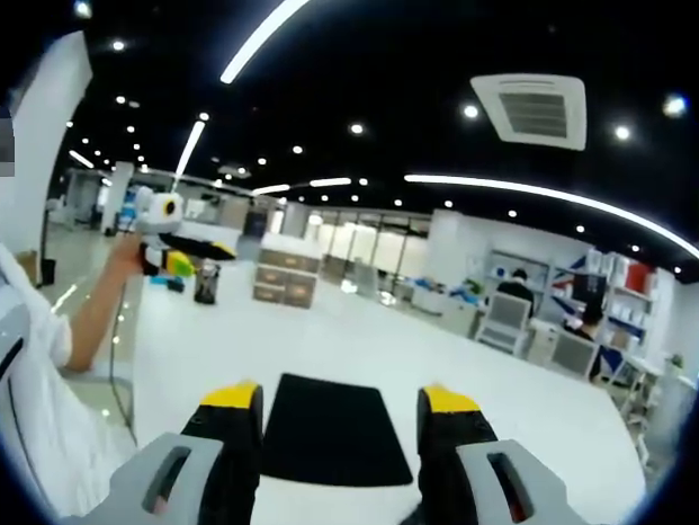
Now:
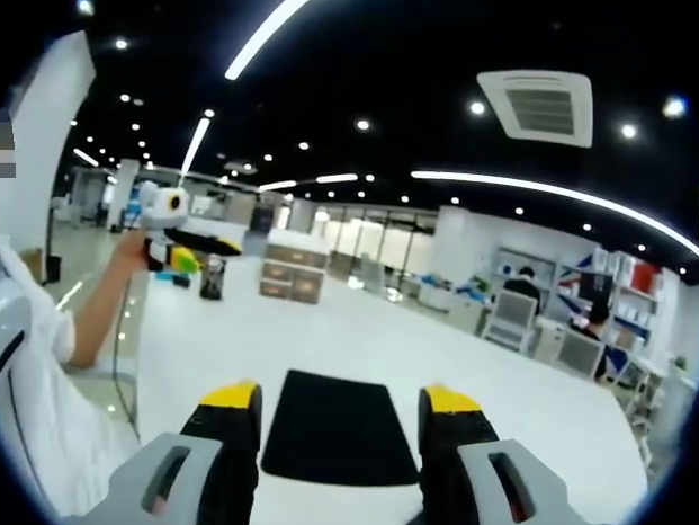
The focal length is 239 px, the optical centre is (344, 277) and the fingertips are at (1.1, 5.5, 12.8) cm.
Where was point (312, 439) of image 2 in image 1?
[307, 442]
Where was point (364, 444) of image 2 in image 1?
[357, 446]
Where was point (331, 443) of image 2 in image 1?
[325, 445]
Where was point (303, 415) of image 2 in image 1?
[297, 417]
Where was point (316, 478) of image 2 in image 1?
[313, 479]
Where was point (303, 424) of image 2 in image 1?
[297, 426]
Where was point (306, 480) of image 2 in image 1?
[303, 481]
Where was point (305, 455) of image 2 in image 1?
[300, 457]
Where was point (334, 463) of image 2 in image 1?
[329, 465]
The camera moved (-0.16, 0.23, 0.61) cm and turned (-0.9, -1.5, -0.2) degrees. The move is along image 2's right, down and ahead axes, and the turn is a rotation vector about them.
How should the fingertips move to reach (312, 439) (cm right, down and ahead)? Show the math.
Match in image 1: (307, 442)
Lens distortion: too large to triangulate
Estimated depth ≈ 27.3 cm
Right of the camera ≈ -4.5 cm
Down from the camera ≈ 22.4 cm
Offset = (right, down, depth) − fingertips = (-4.5, 22.4, 27.3) − (1.1, 5.5, 12.8) = (-5.6, 16.9, 14.5) cm
Would closing now pinch that exact spot? no
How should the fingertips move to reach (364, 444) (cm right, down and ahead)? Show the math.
Match in image 1: (357, 446)
Lens distortion: too large to triangulate
Estimated depth ≈ 28.2 cm
Right of the camera ≈ 2.8 cm
Down from the camera ≈ 23.9 cm
Offset = (right, down, depth) − fingertips = (2.8, 23.9, 28.2) − (1.1, 5.5, 12.8) = (1.7, 18.4, 15.4) cm
Would closing now pinch that exact spot? no
